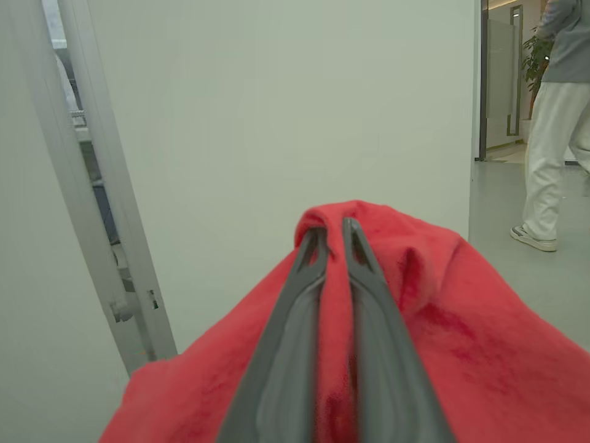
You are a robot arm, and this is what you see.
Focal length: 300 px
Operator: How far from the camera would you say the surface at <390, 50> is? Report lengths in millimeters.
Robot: About 672 mm
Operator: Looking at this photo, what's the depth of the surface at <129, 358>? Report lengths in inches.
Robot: About 20.2 in
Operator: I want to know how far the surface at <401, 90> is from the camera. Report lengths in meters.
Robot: About 0.713 m
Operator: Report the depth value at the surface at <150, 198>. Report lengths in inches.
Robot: About 19.1 in
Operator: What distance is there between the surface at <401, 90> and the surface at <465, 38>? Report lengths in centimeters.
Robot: About 25.9 cm
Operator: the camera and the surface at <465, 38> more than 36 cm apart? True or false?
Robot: True
